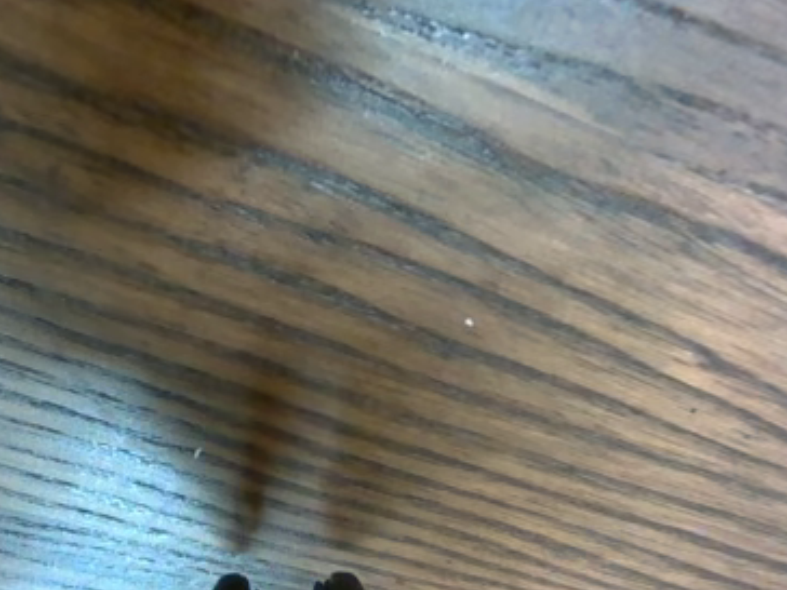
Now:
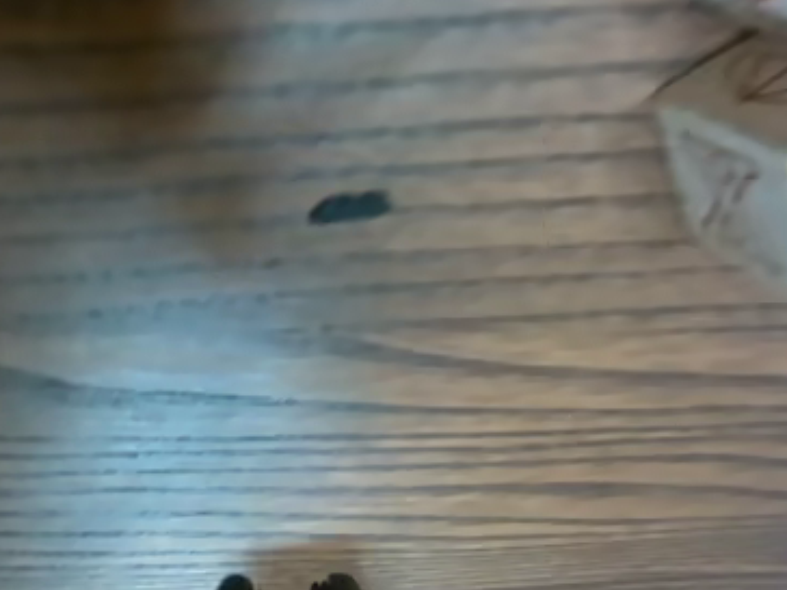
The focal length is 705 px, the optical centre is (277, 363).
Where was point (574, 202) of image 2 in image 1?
out of view
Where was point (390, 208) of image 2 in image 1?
out of view
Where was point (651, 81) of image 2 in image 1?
out of view
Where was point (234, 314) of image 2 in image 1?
out of view
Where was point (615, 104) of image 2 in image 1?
out of view
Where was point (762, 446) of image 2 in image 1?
out of view
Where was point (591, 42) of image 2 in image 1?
out of view
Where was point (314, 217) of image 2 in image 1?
out of view
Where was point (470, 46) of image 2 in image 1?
out of view
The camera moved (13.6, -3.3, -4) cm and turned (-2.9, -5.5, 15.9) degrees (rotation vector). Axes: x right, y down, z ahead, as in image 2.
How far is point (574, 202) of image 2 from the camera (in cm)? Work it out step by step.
In image 1: out of view, so can't triangulate
Depth by eye ~ 11.9 cm
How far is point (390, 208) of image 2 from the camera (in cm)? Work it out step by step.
In image 1: out of view, so can't triangulate
Depth by eye ~ 11.5 cm
